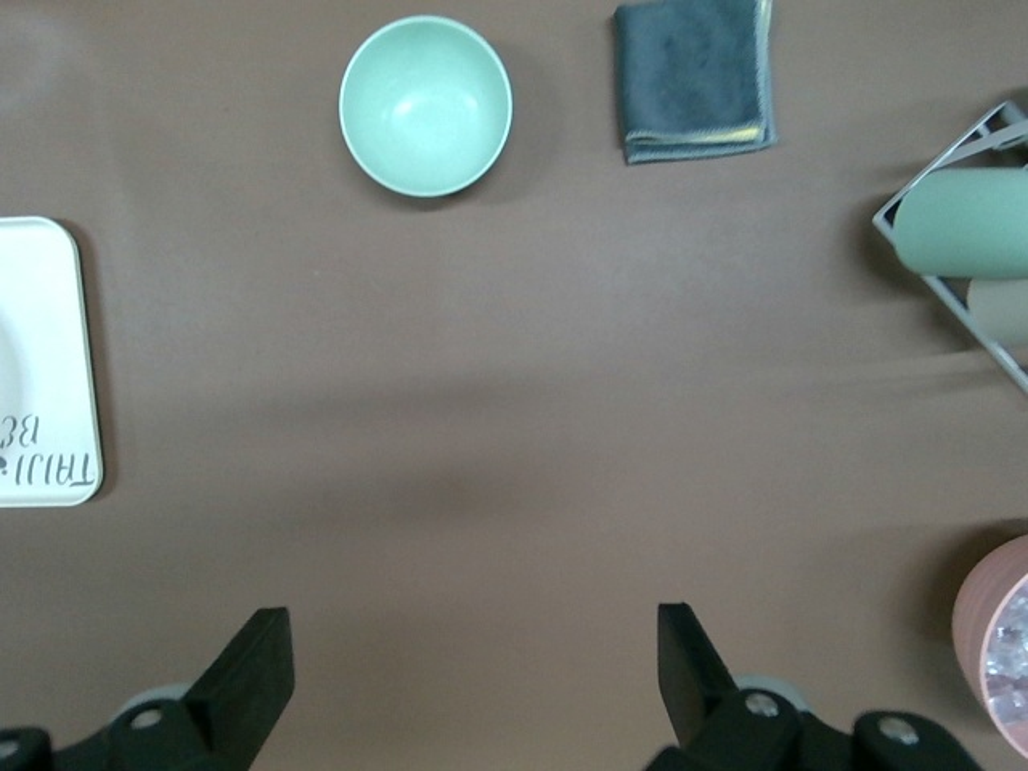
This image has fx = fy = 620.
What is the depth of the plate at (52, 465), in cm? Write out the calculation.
Physical size ≈ 26.5 cm
Opposite edges: (51, 220), (51, 505)
Size in the image = 505 − 220 = 285 px
Depth = focal length × physical size / size in the image = 620 × 26.5 / 285 = 57.6 cm
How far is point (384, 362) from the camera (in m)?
0.556
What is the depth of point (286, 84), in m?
0.533
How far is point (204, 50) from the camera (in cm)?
53.4
